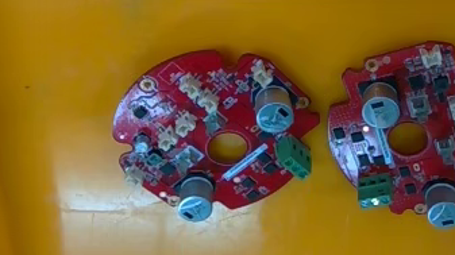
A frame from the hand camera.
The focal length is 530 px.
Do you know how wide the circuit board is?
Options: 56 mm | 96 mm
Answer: 96 mm
